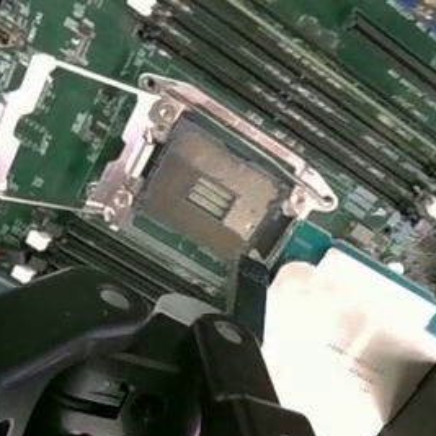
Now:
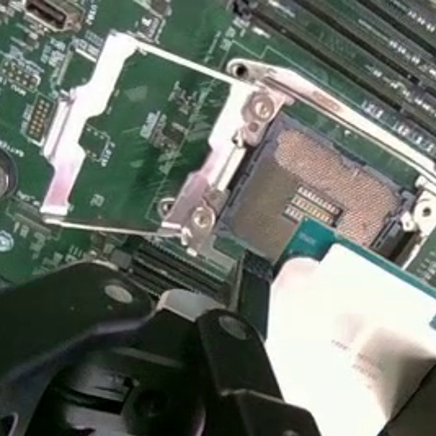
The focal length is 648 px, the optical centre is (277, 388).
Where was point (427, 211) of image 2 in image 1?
[301, 200]
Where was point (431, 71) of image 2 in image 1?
[299, 89]
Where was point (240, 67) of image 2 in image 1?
[150, 80]
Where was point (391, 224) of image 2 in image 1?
[273, 210]
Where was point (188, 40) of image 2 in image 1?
[108, 57]
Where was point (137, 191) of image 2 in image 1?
[70, 176]
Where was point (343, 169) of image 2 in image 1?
[233, 163]
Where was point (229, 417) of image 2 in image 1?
on the gripper
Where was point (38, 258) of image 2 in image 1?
out of view
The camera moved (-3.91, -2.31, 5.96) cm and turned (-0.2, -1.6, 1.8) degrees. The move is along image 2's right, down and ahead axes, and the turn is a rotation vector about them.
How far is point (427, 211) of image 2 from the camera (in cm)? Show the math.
Match in image 1: (301, 200)
Lens distortion: small
Corrected for the turn = (301, 200) rotated by (0.2, 1.6, -1.8) degrees = (313, 196)
Shift in x = 313 - 427 = -114 px
Pixels from centre = 313 - 277 = 36 px
Depth = (focal length * move right - pixels from centre * move ahead) / shift = (648 * (-3.91) - 36 * 5.96) / (-114) = (-2533.68 - 214.56) / (-114) = -2748.24 / (-114) = 24.1 cm
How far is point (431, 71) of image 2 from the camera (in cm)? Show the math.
Match in image 1: (299, 89)
Lens distortion: small
Corrected for the turn = (299, 89) rotated by (0.2, 1.6, -1.8) degrees = (308, 85)
Shift in x = 308 - 431 = -123 px
Pixels from centre = 308 - 277 = 31 px
Depth = (focal length * move right - pixels from centre * move ahead) / shift = (648 * (-3.91) - 31 * 5.96) / (-123) = (-2533.68 - 184.76) / (-123) = -2718.44 / (-123) = 22.1 cm
